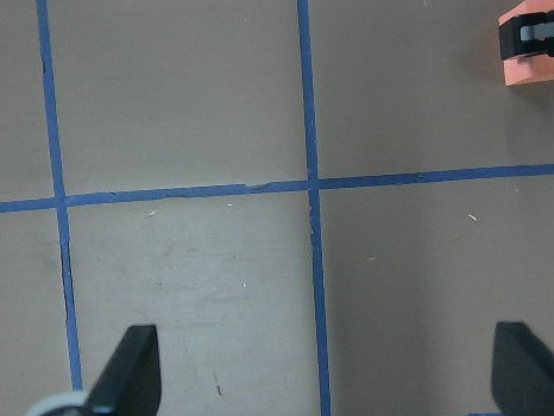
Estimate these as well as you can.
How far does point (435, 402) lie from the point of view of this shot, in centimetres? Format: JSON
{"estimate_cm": 54.0}

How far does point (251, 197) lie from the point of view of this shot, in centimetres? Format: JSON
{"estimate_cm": 52.7}

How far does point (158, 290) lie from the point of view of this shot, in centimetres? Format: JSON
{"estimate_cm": 53.8}

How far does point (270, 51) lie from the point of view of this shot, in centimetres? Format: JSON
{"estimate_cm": 51.3}

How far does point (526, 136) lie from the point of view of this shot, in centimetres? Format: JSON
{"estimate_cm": 51.3}

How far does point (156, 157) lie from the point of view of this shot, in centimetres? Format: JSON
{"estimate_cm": 52.6}

